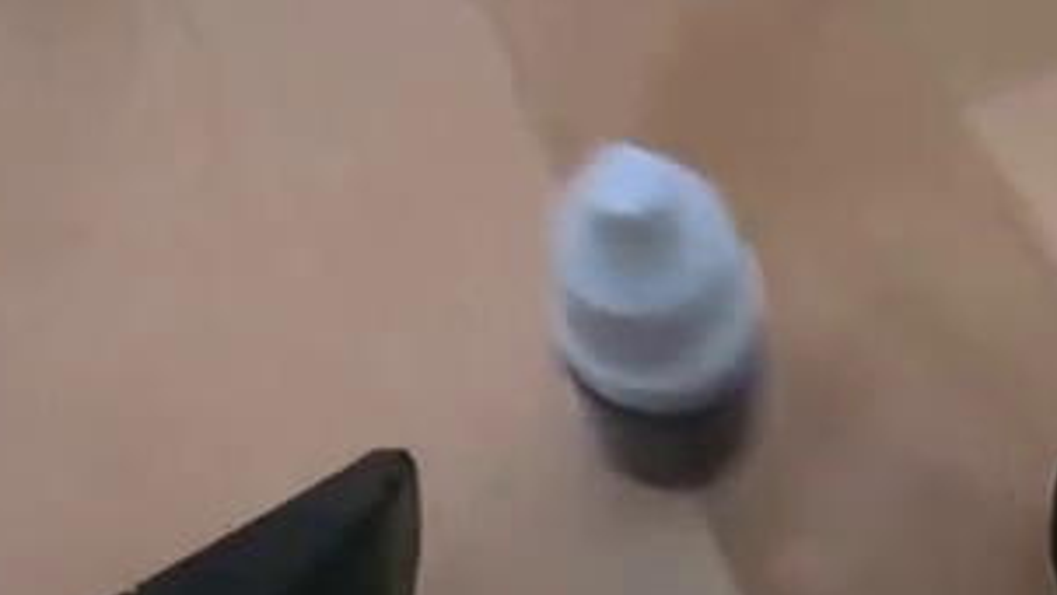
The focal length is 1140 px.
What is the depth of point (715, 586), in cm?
11.4
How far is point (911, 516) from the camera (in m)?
0.115
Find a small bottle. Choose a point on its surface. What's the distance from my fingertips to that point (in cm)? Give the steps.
Where the fingertips would meet: at (729, 534), depth ≈ 10.9 cm
Small bottle: at (659, 278), depth ≈ 8.2 cm
Forward = object depth - fingertip depth = 8.2 - 10.9 = -2.7 cm
Right of the fingertips ≈ -0.8 cm
Down from the fingertips ≈ -2.3 cm
Total distance = √(forward² + right² + down²) = √((-2.7)² + (-0.8)² + (-2.3)²) = 3.6 cm
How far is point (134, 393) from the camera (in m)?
0.129
